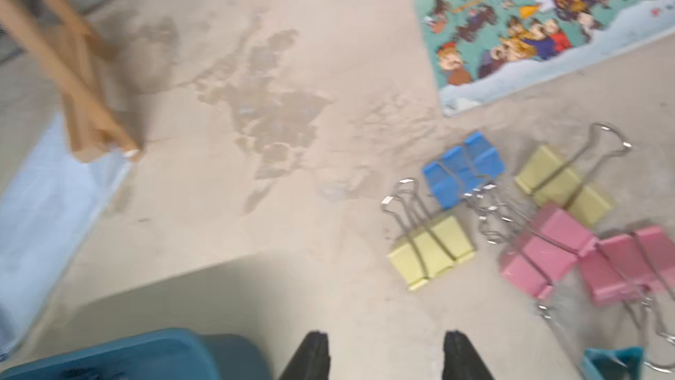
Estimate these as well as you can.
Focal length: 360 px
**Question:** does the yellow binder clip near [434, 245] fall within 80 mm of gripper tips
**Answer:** no

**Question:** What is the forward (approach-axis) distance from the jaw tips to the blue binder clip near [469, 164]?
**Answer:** 0.152 m

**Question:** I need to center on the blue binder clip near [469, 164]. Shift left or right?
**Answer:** right

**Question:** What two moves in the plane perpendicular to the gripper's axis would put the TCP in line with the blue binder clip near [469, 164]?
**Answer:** right: 0.056 m, then down: 0.027 m

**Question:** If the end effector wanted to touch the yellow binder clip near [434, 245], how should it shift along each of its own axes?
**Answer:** right: 0.032 m, then down: 0.069 m, then forward: 0.125 m

